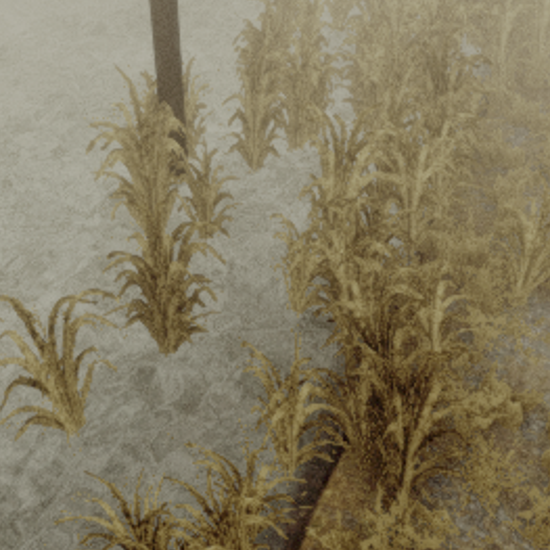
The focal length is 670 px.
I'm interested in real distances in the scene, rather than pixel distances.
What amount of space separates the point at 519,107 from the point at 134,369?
6.14 m

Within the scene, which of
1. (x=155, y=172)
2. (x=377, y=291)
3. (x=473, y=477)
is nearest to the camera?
(x=473, y=477)

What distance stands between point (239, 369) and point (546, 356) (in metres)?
2.84

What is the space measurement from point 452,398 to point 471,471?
1.85 ft

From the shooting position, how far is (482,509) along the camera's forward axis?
5115 mm

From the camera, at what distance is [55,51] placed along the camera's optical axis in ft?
33.6

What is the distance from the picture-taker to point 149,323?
6.07 m

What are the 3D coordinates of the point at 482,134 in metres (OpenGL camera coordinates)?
(2.58, 1.75, -8.40)

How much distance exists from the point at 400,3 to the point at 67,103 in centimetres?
476

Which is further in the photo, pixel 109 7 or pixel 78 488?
pixel 109 7

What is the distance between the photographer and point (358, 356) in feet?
16.1

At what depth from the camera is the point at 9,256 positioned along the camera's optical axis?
23.5 feet

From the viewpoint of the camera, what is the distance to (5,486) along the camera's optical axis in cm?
534

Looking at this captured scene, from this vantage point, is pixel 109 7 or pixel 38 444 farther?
pixel 109 7

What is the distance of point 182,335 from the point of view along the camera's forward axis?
6042mm

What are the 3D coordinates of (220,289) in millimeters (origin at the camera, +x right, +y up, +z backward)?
(-572, -155, -6954)

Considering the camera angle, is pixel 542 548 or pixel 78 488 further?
pixel 78 488

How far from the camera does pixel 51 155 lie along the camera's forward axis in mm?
8428

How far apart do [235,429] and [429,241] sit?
2987 mm

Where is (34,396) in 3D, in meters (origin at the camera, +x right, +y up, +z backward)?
(-2.15, -1.09, -5.95)

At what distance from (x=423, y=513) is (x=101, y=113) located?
672 centimetres

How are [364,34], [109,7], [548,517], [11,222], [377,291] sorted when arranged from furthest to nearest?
[109,7]
[364,34]
[11,222]
[377,291]
[548,517]

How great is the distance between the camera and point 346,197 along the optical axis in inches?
246
